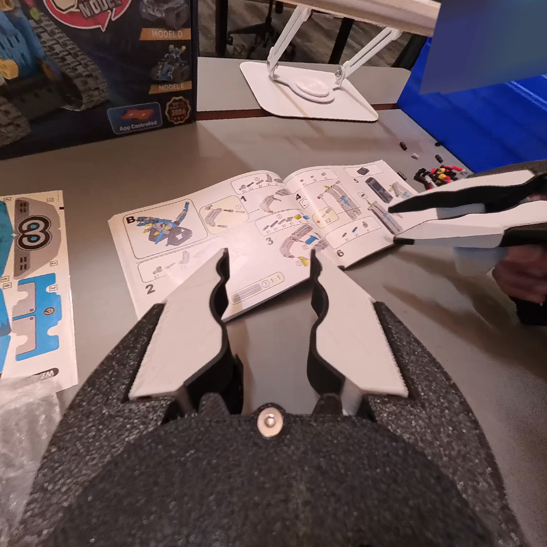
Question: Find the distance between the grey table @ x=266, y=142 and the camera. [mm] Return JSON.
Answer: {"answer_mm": 306}

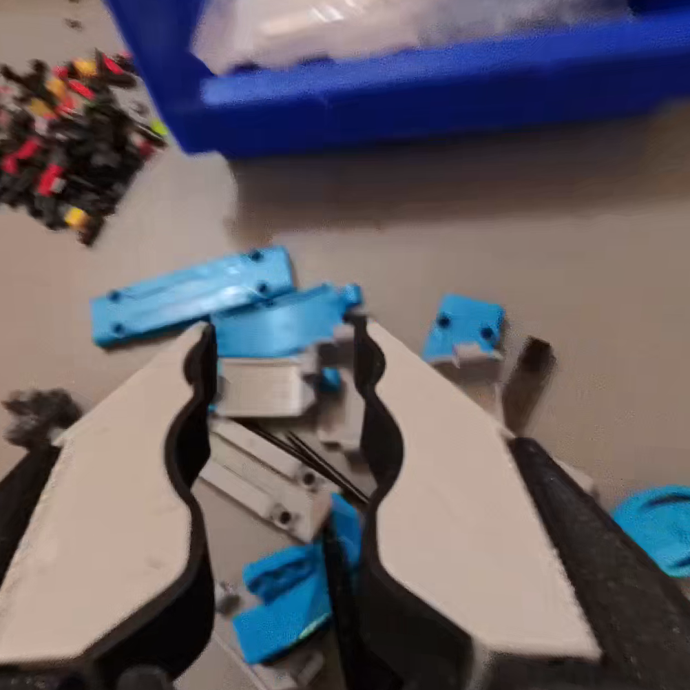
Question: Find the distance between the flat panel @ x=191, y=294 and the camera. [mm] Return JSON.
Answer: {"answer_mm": 232}

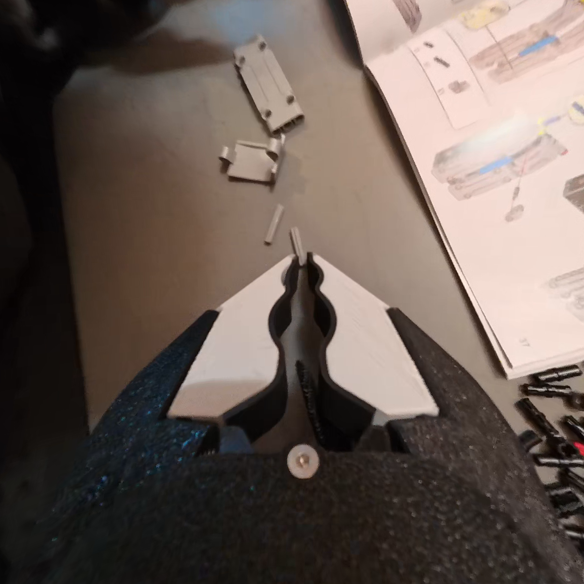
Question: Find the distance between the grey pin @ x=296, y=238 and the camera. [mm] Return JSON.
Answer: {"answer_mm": 159}

